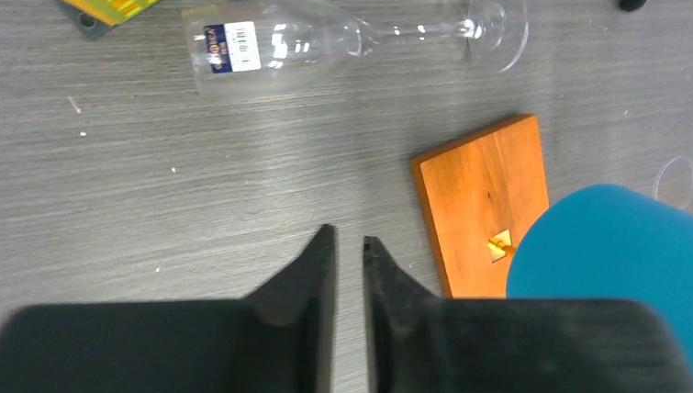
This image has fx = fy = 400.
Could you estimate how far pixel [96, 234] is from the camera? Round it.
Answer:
27 centimeters
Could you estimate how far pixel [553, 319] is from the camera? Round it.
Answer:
3 centimeters
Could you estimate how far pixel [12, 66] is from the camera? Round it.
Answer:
23 centimeters
